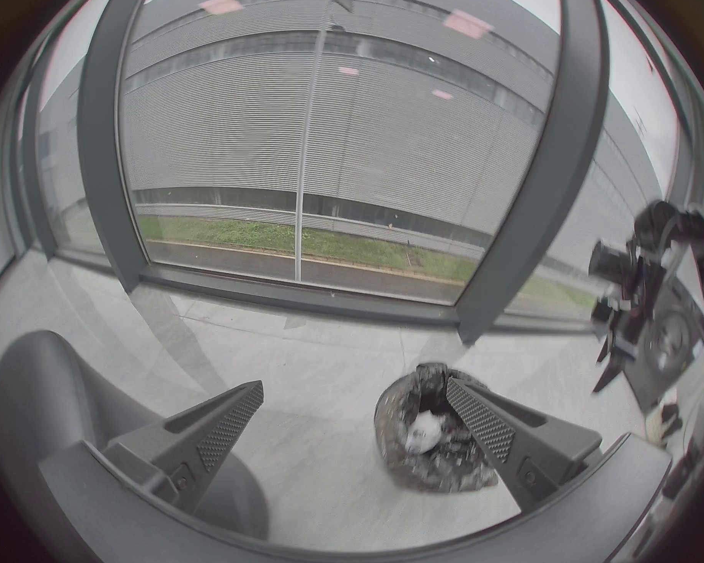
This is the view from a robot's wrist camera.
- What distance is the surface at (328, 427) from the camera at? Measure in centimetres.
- About 41.9 cm
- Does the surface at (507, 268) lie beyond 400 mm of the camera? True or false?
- True
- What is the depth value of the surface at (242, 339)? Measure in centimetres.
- About 56.7 cm
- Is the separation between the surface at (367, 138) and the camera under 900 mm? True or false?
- True
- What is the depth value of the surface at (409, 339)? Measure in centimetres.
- About 68.6 cm
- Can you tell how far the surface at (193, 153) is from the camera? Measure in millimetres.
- About 420 mm
